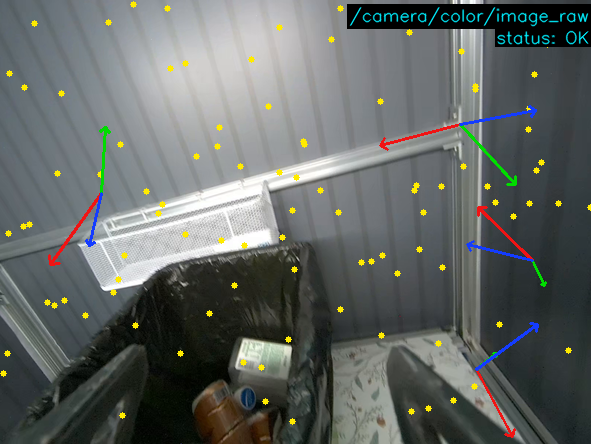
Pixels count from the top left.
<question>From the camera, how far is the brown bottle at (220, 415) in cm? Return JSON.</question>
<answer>{"result_cm": 33.5}</answer>
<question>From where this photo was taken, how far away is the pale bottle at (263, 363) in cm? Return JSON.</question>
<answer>{"result_cm": 43.4}</answer>
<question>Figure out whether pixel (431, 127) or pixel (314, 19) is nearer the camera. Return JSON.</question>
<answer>{"result": "pixel (314, 19)"}</answer>
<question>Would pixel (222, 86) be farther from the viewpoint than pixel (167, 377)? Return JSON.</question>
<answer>{"result": true}</answer>
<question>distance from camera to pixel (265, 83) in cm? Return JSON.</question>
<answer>{"result_cm": 46.3}</answer>
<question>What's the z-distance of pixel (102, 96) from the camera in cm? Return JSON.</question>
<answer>{"result_cm": 45.9}</answer>
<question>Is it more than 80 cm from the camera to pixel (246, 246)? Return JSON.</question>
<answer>{"result": false}</answer>
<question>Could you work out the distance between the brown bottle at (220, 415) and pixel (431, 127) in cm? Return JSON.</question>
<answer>{"result_cm": 57.7}</answer>
